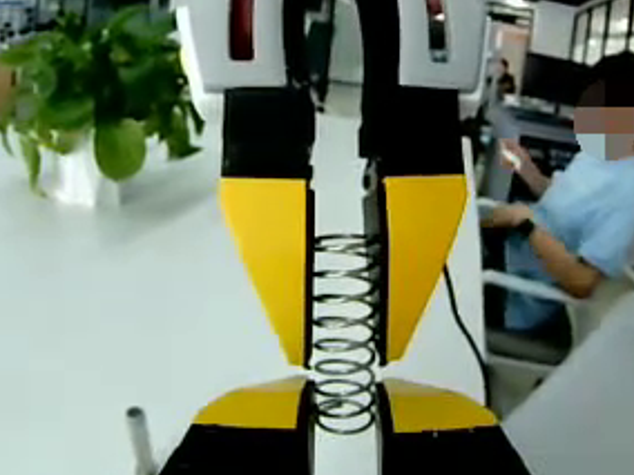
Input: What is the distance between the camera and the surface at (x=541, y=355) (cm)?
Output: Roughly 105.7 centimetres.
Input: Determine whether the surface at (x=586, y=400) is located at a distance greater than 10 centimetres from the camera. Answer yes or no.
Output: Yes.
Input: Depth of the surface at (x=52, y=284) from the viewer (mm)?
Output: Roughly 449 millimetres.
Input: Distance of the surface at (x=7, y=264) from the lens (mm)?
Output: Roughly 463 millimetres.
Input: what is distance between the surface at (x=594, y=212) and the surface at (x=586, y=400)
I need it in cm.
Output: Roughly 81.6 centimetres.
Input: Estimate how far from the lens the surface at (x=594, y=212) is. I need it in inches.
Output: Roughly 36.3 inches.
